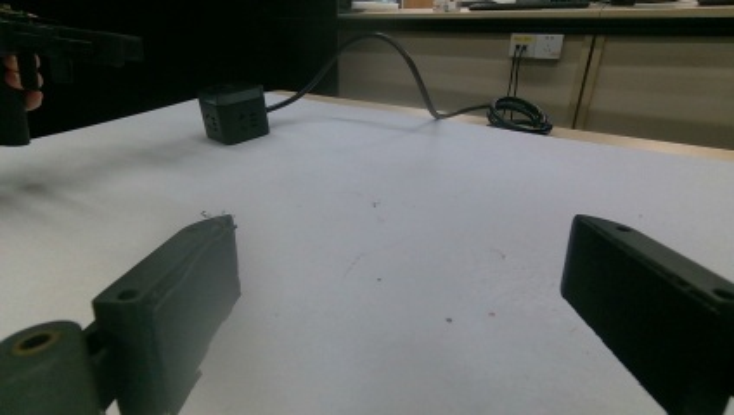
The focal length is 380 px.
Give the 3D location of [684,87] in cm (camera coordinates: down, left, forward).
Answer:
(-37.7, -100.1, 117.6)

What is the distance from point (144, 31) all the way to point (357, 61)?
3.353 feet

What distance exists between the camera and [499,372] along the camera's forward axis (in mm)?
160

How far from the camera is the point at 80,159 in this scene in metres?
0.400

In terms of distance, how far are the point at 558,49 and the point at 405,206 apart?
129.9 cm

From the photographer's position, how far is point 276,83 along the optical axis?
4.046ft

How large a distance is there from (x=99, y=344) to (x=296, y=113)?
0.494m

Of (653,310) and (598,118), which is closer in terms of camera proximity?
(653,310)

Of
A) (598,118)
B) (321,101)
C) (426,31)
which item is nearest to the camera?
(321,101)

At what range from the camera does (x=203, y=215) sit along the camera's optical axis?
0.947ft

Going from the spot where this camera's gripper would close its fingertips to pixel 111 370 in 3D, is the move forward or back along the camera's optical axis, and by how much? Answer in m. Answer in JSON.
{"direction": "back", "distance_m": 0.052}

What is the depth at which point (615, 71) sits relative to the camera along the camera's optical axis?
1.251 m

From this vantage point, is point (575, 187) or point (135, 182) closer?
point (575, 187)

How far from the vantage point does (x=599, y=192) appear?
292mm

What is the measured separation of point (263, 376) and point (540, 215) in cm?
21.0

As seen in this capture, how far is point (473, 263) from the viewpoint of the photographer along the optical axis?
0.735 ft

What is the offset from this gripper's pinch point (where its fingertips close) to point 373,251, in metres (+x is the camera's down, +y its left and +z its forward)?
(0.022, 0.005, 0.127)

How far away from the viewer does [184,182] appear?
13.41 inches

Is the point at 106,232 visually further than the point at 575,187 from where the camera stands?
No

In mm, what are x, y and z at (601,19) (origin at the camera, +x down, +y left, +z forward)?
(-599, -751, 1192)

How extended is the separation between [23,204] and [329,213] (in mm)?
262

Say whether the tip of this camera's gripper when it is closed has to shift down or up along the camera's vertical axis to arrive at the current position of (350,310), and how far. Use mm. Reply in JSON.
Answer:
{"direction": "down", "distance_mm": 47}

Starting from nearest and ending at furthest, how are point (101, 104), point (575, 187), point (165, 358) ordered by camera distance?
point (165, 358)
point (575, 187)
point (101, 104)

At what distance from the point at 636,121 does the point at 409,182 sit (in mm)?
1328

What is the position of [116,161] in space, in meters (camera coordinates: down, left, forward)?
(-0.047, 0.261, 0.391)

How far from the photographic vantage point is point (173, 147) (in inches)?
16.67

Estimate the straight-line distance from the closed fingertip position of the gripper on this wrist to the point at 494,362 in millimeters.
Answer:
94
